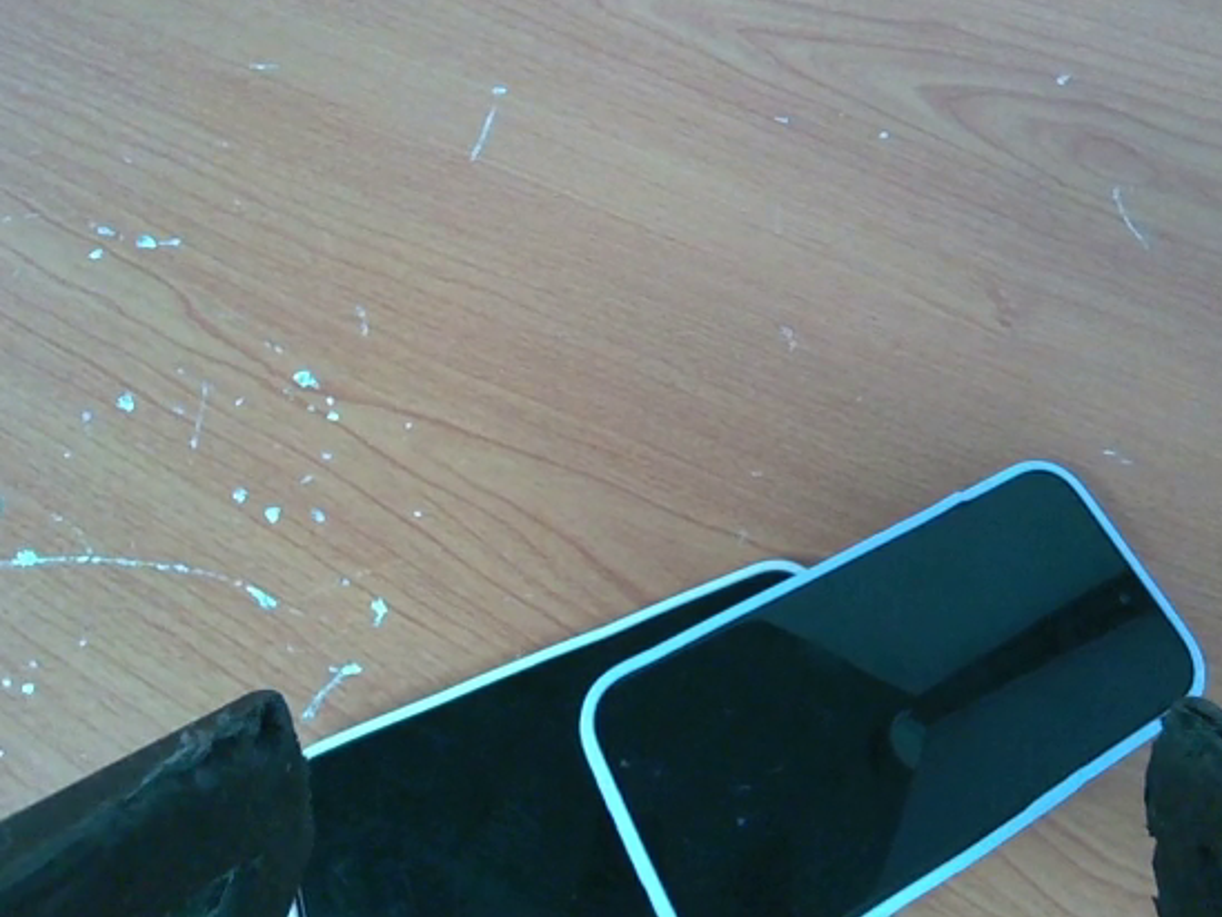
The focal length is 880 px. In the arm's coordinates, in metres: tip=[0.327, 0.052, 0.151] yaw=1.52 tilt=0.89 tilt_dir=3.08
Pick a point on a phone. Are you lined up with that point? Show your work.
Phone: pixel (824, 748)
Spot straight below the gripper: (719, 767)
Offset right in the image ≈ 0.025 m
Offset up in the image ≈ 0.004 m
Image right, in the arm's axes = (cos(yaw), sin(yaw)) = (cos(1.52), sin(1.52)) = (0.051, 0.999)
Image up, in the arm's axes = (-sin(yaw), cos(yaw)) = (-0.999, 0.051)
Move = offset right · image right + offset up · image up = 0.025 · (0.051, 0.999) + 0.004 · (-0.999, 0.051) = (-0.003, 0.025) m
Target = tip + move = (0.327, 0.052) + (-0.003, 0.025) = (0.324, 0.077) m
Distance to move = √((-0.003)² + 0.025²) = 0.025 m
Lined up (within 0.02 m)? 0.025 ≥ 0.02, so no
